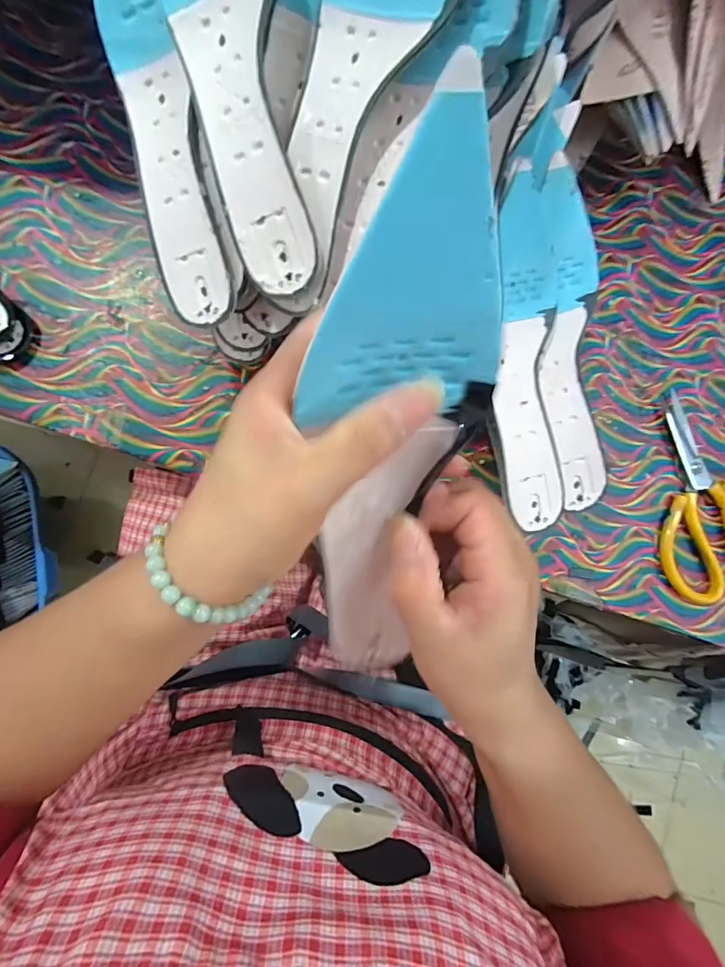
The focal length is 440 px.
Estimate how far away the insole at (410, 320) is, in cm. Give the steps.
Edges: (472, 47), (348, 667)
Real span ≈ 27.5 cm
Span in the image = √((472 - 348)² + (667 - 47)²) = 632 px
Depth = focal length × real span / span in the image = 440 × 27.5 / 632 = 19.1 cm
